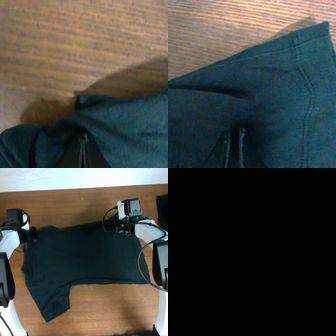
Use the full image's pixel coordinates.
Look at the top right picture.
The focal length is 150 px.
camera depth of the stitched hem at 324,89: 0.110 metres
line length the point at 232,74 to the stitched hem at 324,89: 0.063 metres
the point at 313,95 camera range: 0.109 metres
the point at 232,74 range from camera: 0.104 metres
distance between the point at 191,72 and the point at 274,103: 0.062 metres
the point at 180,146 range from camera: 0.099 metres
